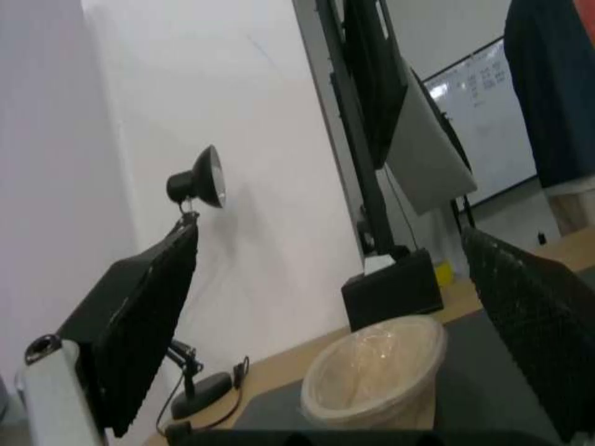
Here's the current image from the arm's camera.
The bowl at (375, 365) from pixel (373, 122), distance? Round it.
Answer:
28 inches.
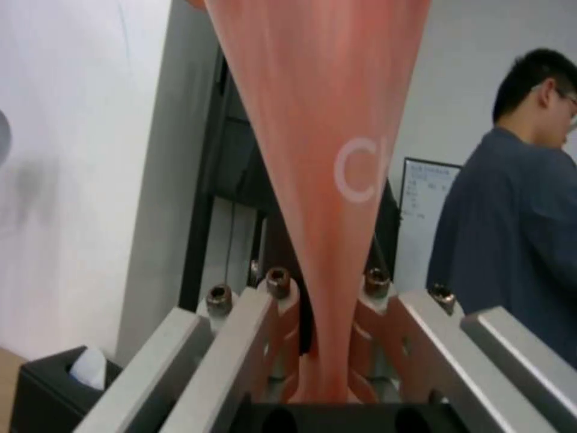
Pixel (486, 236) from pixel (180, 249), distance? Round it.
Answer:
32 inches.
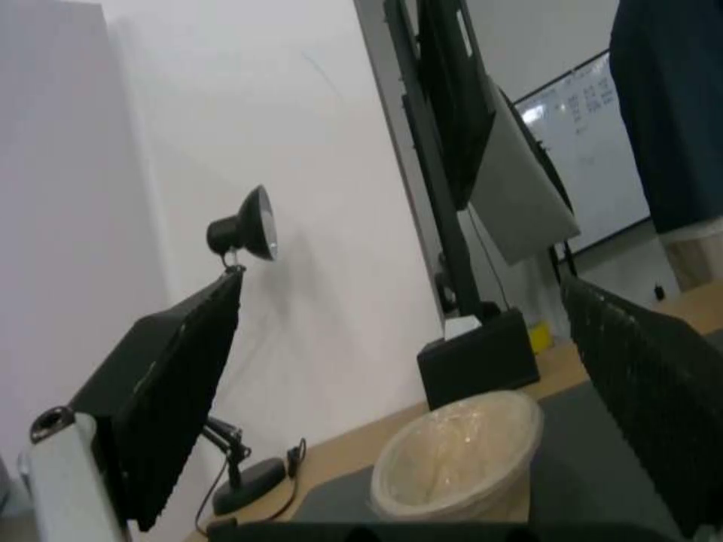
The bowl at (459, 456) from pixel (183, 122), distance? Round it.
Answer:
39 inches.
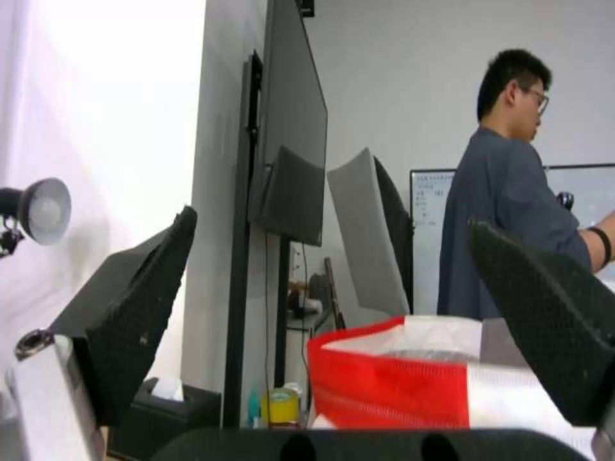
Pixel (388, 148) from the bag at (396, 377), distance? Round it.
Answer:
106 inches.
